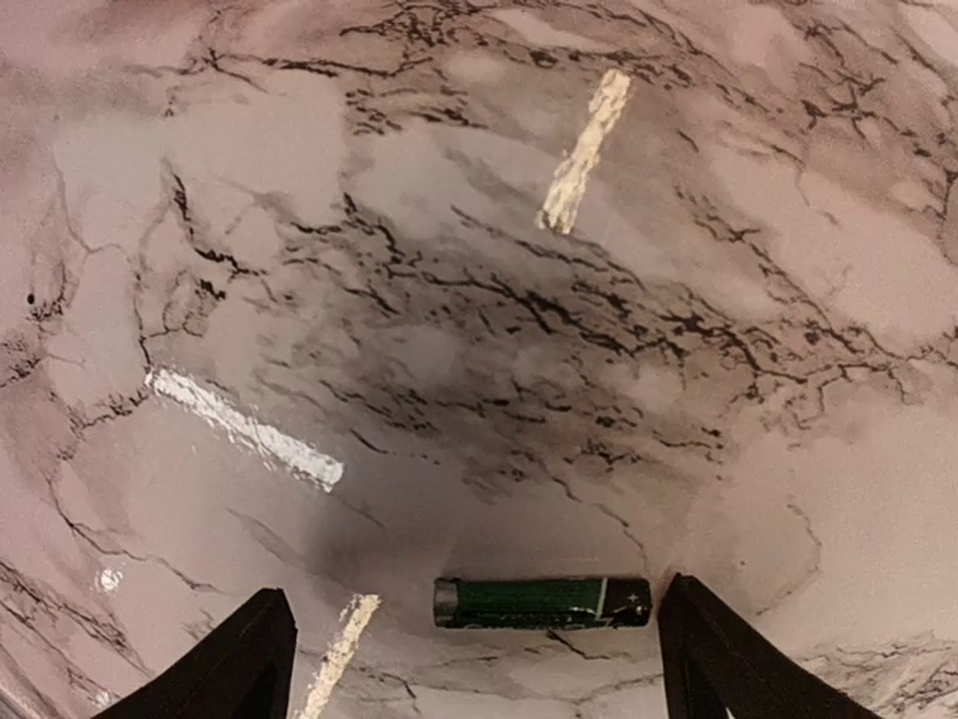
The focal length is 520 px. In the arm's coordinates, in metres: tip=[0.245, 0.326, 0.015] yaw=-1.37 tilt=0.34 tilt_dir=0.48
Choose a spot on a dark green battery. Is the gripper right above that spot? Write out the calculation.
Dark green battery: pixel (593, 602)
Spot straight below the gripper: (479, 613)
Error right in the picture ≈ 0.022 m
Error up in the picture ≈ 0.004 m
Picture right, in the arm's axes = (cos(yaw), sin(yaw)) = (cos(-1.37), sin(-1.37)) = (0.199, -0.980)
Picture up, in the arm's axes = (-sin(yaw), cos(yaw)) = (0.980, 0.199)
Move = error right × picture right + error up × picture up = 0.022 × (0.199, -0.980) + 0.004 × (0.980, 0.199) = (0.008, -0.021) m
Target = tip + move = (0.245, 0.326) + (0.008, -0.021) = (0.253, 0.305) m
Length of the move = √(0.008² + (-0.021)²) = 0.022 m
Lined up (within 0.02 m)? 0.022 ≥ 0.02, so no
